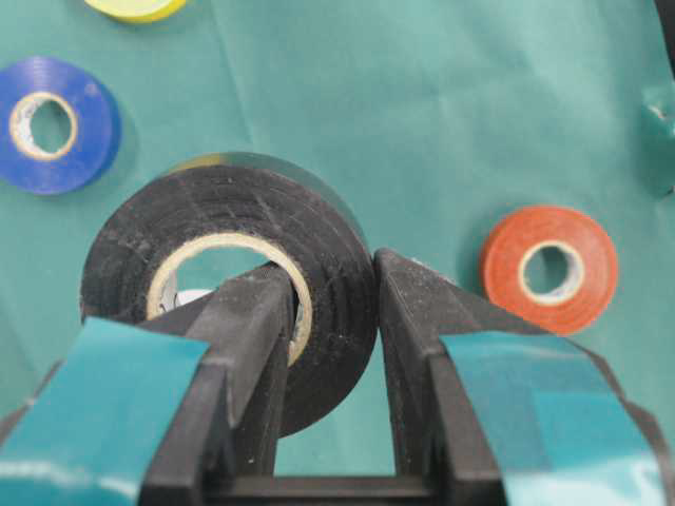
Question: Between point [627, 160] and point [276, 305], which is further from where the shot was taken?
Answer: point [627, 160]

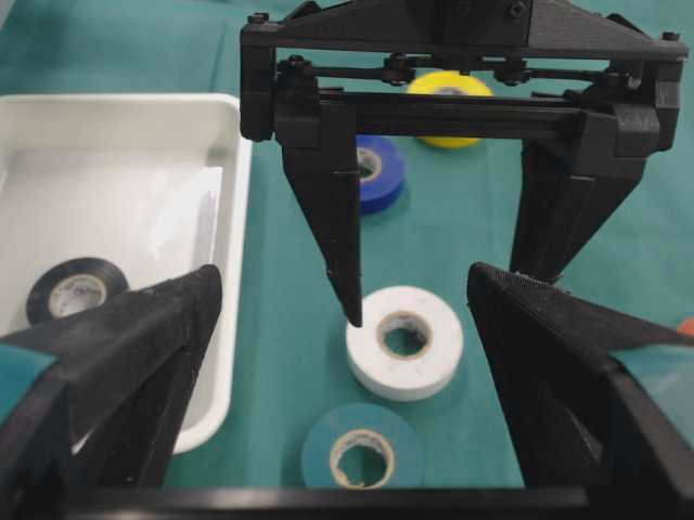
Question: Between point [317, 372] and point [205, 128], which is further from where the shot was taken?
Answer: point [205, 128]

